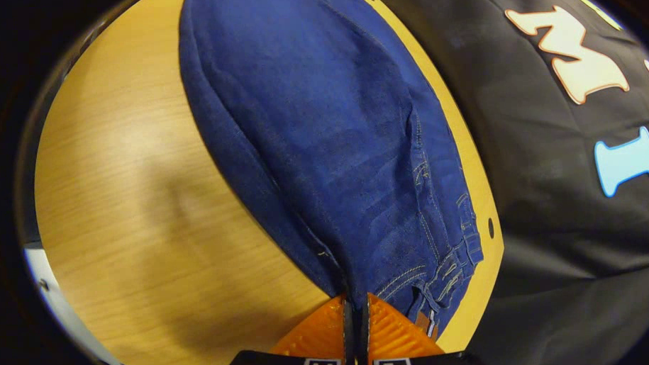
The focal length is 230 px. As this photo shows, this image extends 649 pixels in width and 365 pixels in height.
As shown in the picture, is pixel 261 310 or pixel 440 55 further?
pixel 440 55

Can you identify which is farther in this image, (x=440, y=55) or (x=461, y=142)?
(x=440, y=55)

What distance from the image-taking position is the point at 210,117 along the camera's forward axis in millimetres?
107

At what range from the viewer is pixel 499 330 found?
0.398 meters

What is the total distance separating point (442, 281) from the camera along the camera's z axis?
0.610 feet

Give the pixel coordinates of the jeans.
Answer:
(322, 115)

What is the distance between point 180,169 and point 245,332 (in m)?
0.096

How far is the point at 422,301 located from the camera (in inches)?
6.26

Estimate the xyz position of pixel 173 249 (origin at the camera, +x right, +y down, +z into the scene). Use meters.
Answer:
(-0.071, 0.032, 0.083)

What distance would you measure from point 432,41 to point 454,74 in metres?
0.151

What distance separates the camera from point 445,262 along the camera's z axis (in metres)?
0.198

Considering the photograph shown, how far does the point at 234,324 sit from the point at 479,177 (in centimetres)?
56.3

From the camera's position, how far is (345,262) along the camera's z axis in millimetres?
125

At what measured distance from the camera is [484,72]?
43.5 cm

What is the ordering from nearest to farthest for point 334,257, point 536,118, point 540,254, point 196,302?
point 196,302 < point 334,257 < point 536,118 < point 540,254

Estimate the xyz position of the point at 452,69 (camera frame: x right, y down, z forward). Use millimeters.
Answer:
(350, -387, 507)

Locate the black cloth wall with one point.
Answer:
[564,187]

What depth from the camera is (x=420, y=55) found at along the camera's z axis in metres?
0.491

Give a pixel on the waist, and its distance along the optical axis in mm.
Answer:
(428, 279), 173 mm

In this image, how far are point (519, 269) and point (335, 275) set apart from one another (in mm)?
782
